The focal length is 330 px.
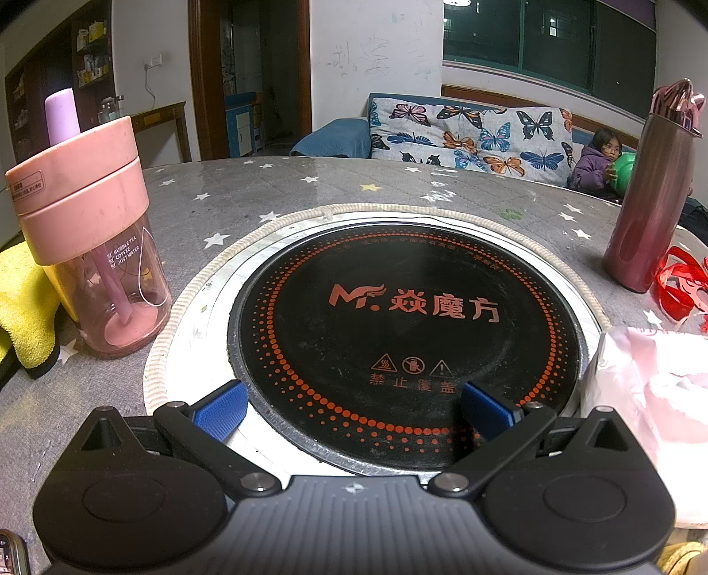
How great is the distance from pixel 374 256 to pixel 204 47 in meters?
2.43

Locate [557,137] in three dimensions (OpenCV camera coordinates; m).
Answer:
(1.127, -0.932, 1.379)

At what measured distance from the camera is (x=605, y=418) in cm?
6.9

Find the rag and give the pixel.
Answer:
[27,305]

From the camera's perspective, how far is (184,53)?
156.4 cm

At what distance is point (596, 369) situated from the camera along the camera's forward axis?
0.12 m

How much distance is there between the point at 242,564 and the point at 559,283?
0.28 m

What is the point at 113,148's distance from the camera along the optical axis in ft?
0.37

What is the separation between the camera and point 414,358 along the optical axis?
6.96 inches

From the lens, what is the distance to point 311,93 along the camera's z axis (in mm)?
1717

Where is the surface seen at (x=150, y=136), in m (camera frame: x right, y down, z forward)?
(-1.560, -1.317, 1.947)

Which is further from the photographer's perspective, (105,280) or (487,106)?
(487,106)

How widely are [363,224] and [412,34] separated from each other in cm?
188.8

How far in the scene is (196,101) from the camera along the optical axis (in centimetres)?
180.1

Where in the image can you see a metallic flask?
(651, 190)

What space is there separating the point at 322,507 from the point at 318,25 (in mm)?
2212

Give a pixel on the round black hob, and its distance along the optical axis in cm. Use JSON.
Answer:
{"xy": [407, 327], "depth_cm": 19.6}

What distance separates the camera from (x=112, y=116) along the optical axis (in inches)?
64.86

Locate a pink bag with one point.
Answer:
(655, 398)

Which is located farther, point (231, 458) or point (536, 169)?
point (536, 169)

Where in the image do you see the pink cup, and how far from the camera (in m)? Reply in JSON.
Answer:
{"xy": [93, 248], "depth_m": 0.122}

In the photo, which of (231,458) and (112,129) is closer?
(231,458)
